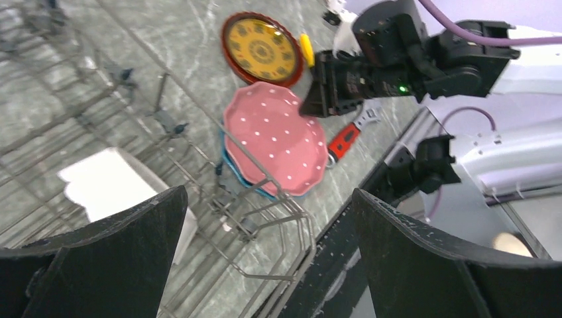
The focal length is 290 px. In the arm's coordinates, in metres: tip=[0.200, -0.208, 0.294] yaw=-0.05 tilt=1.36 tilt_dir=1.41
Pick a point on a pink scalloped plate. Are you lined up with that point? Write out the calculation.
Pink scalloped plate: pixel (281, 137)
Going straight down, the gripper lands at: (178, 254)
Offset right in the image ≈ 0.131 m
Offset up in the image ≈ 0.194 m
Image right, in the arm's axes = (cos(yaw), sin(yaw)) = (cos(-0.05), sin(-0.05)) = (0.999, -0.050)
Image up, in the arm's axes = (-sin(yaw), cos(yaw)) = (0.050, 0.999)
Move = offset right × image right + offset up × image up = 0.131 × (0.999, -0.050) + 0.194 × (0.050, 0.999) = (0.141, 0.187) m
Goal = tip + move = (0.200, -0.208) + (0.141, 0.187) = (0.341, -0.021) m
Distance to move = √(0.141² + 0.187²) = 0.234 m
Lined up (within 0.02 m)? 0.234 ≥ 0.02, so no
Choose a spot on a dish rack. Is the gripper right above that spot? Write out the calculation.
Dish rack: pixel (83, 106)
Going straight down, the gripper lands at: (178, 254)
Offset right in the image ≈ -0.156 m
Offset up in the image ≈ 0.178 m
Image right, in the arm's axes = (cos(yaw), sin(yaw)) = (cos(-0.05), sin(-0.05)) = (0.999, -0.050)
Image up, in the arm's axes = (-sin(yaw), cos(yaw)) = (0.050, 0.999)
Move = offset right × image right + offset up × image up = -0.156 × (0.999, -0.050) + 0.178 × (0.050, 0.999) = (-0.147, 0.186) m
Goal = tip + move = (0.200, -0.208) + (-0.147, 0.186) = (0.053, -0.022) m
Distance to move = √((-0.147)² + 0.186²) = 0.237 m
Lined up (within 0.02 m)? 0.237 ≥ 0.02, so no
